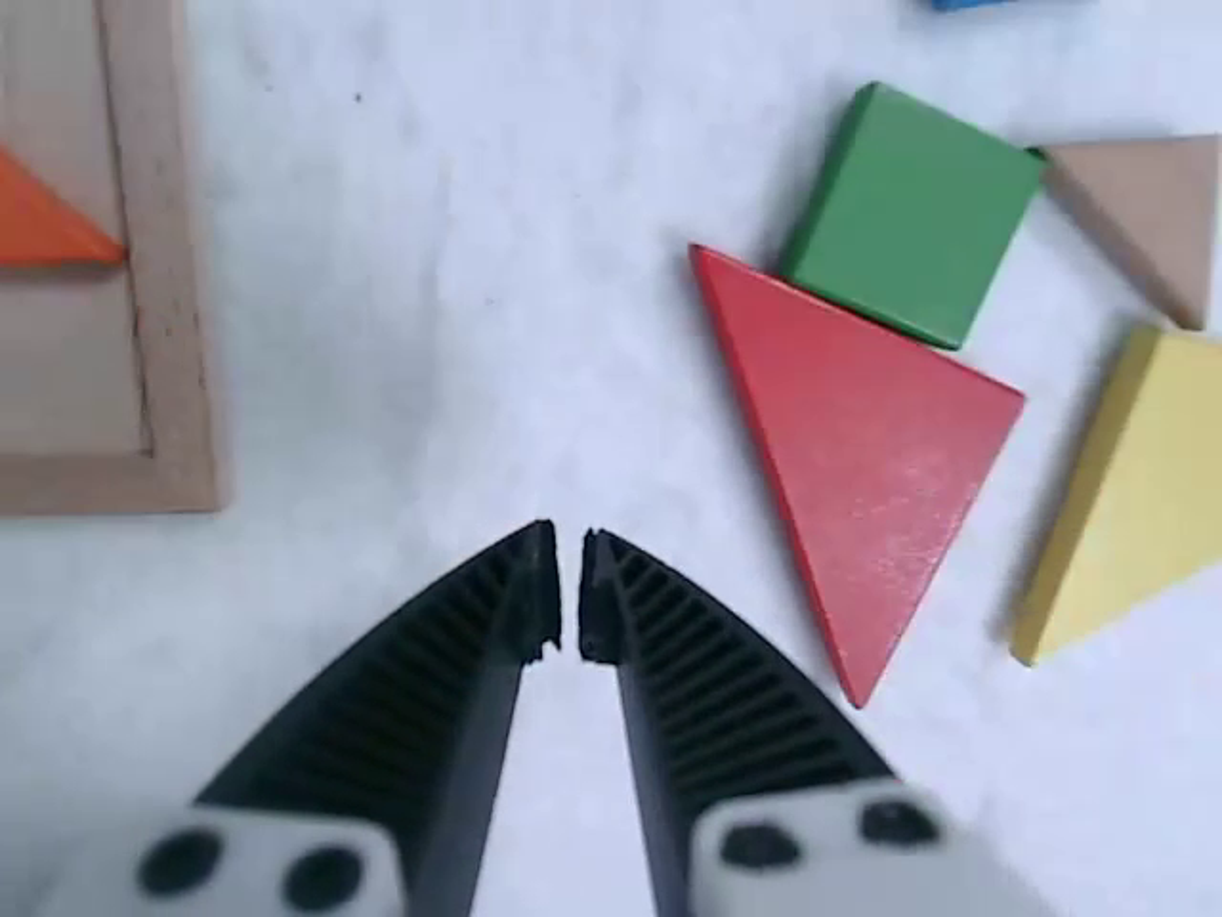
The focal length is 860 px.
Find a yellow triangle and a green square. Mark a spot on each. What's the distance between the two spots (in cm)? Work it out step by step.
Yellow triangle: pixel (1137, 495), depth ≈ 16.6 cm
Green square: pixel (913, 209), depth ≈ 15.1 cm
Offset across the image ≈ 7.0 cm
Depth offset = 16.6 − 15.1 = 1.5 cm
Distance = √(offset across the image² + depth offset²) = √(7.0² + 1.5²) = 7.2 cm
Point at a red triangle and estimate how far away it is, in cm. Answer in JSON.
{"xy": [862, 447], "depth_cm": 15.8}
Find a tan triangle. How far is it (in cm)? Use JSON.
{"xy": [1148, 220], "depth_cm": 15.6}
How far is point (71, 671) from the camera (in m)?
0.16
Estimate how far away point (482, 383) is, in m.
0.16
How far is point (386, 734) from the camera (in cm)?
9.1
